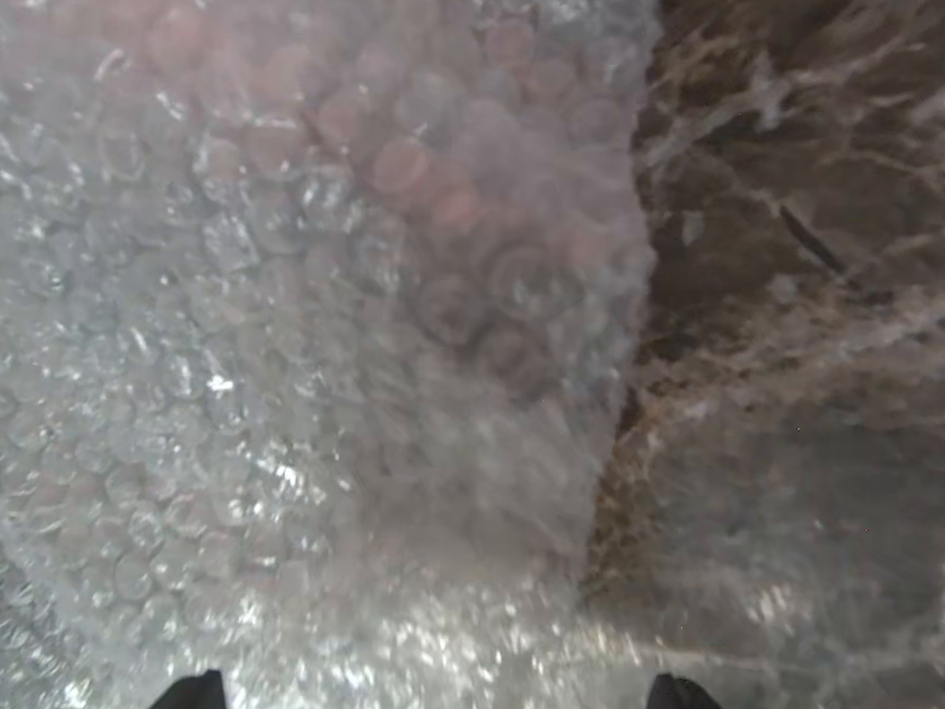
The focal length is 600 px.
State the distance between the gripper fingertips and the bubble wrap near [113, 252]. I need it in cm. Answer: It measures 11.6 centimetres.
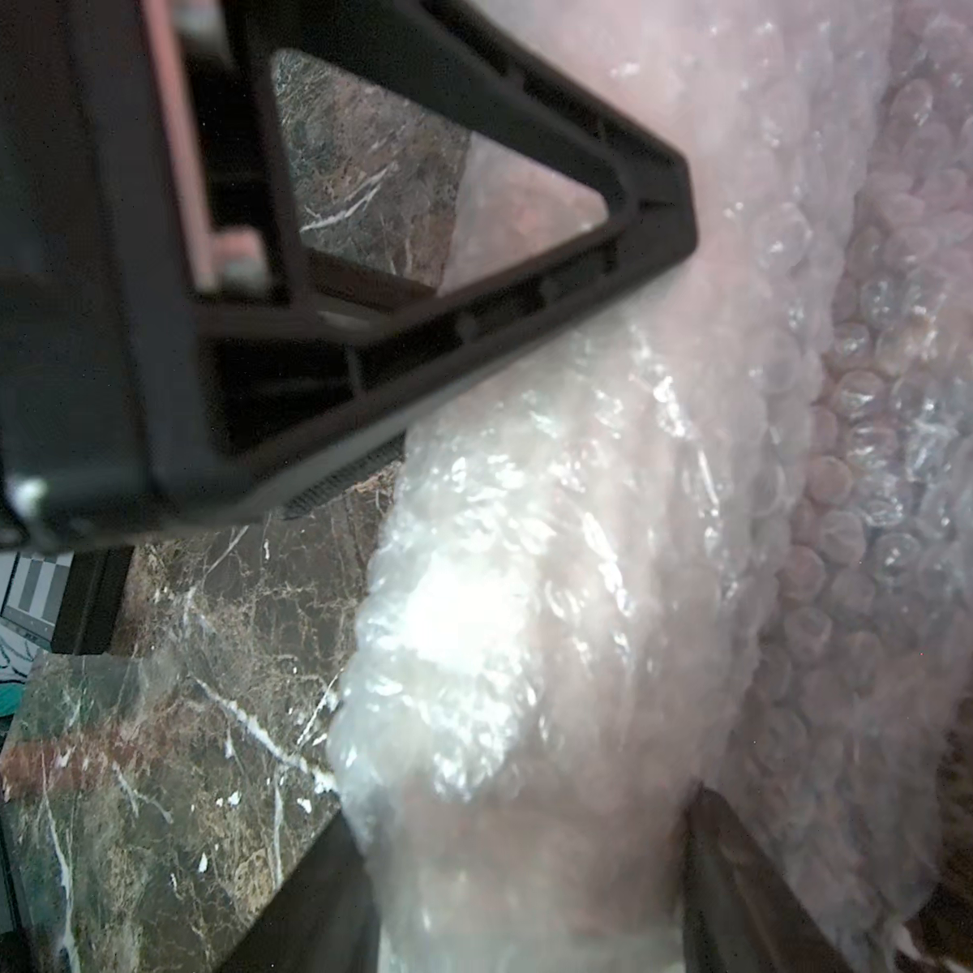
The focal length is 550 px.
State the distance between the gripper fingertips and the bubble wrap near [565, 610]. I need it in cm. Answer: It measures 4.2 centimetres.
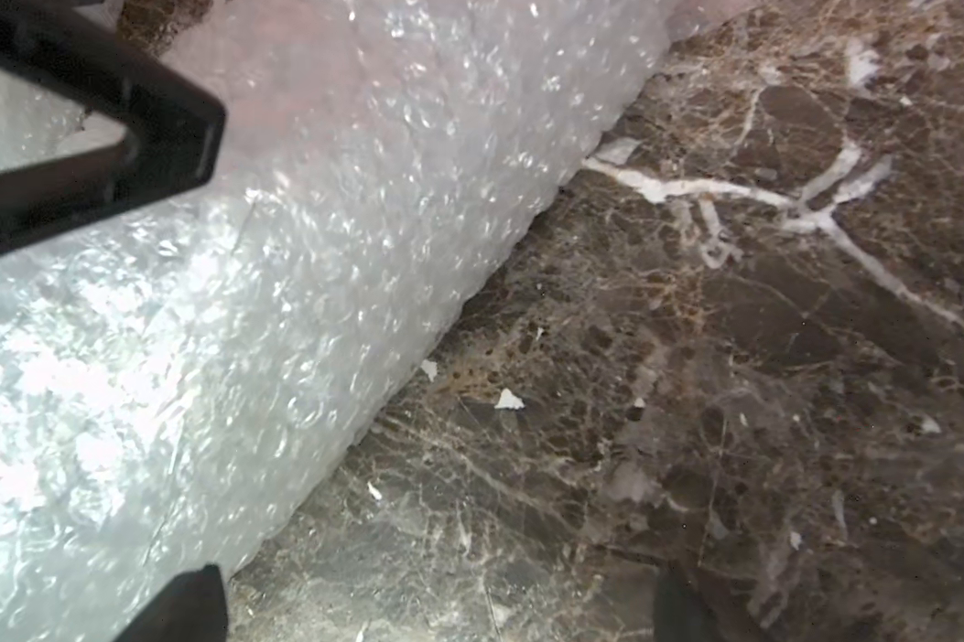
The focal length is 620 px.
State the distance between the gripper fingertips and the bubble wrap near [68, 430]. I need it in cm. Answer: It measures 7.7 centimetres.
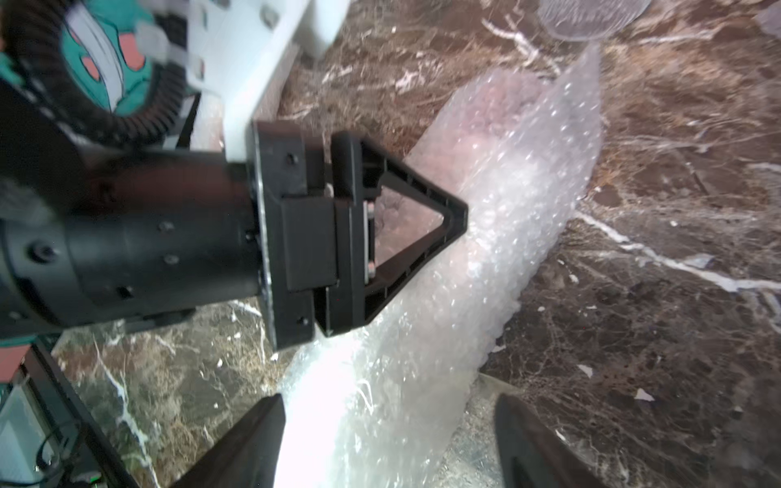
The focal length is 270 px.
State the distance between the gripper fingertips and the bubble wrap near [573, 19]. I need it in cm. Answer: It measures 33.3 centimetres.
